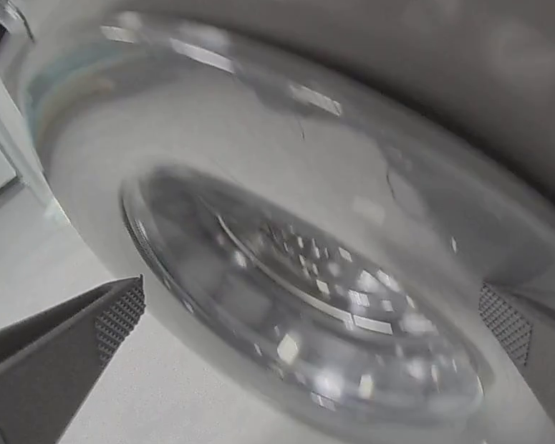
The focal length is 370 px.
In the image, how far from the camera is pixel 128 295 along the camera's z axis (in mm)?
114

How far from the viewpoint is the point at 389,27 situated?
0.07 metres

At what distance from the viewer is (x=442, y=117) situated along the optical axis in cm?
8.0

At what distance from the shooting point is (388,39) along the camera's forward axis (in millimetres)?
73

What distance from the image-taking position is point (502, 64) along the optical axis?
6.4 centimetres

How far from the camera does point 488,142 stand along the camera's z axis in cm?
7.9

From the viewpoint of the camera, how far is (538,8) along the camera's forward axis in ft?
0.17

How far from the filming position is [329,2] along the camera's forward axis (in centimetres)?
7.3
